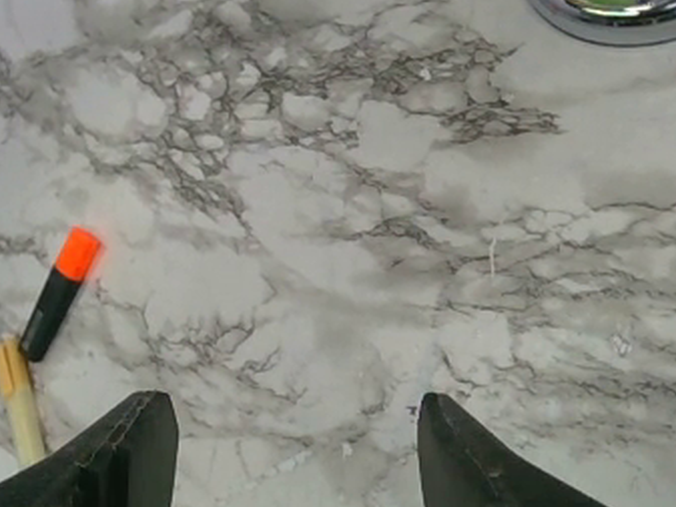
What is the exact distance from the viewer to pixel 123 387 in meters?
0.541

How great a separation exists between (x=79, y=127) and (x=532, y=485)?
0.584 meters

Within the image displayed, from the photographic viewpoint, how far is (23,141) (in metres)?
0.649

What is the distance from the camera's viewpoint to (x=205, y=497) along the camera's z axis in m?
0.488

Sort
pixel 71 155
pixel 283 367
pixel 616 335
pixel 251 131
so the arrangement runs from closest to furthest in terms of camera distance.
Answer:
pixel 616 335 < pixel 283 367 < pixel 251 131 < pixel 71 155

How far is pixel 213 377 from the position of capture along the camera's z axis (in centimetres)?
50.3

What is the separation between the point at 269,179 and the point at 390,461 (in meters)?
0.196

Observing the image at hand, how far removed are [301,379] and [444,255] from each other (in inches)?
4.49

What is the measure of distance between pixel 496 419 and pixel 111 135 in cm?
36.2

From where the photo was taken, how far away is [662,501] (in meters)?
0.360

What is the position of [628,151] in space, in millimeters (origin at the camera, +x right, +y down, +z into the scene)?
(147, -51, 403)

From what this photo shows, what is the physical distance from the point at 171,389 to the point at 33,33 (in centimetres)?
34.8

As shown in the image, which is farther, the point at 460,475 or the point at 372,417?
the point at 372,417

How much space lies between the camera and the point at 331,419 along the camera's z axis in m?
0.455

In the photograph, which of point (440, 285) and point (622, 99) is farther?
point (440, 285)

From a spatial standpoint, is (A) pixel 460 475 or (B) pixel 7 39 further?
(B) pixel 7 39

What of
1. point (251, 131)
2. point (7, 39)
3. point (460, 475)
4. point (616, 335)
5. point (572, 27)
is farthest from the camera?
point (7, 39)

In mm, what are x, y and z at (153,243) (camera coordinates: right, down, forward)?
(-130, -7, 553)

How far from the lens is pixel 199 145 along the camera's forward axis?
549 millimetres

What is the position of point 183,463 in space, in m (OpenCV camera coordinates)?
(-0.101, 0.137, 0.502)

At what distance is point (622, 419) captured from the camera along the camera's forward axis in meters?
0.377

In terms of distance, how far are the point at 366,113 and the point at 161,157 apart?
0.540 ft

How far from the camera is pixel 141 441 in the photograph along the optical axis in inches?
4.67
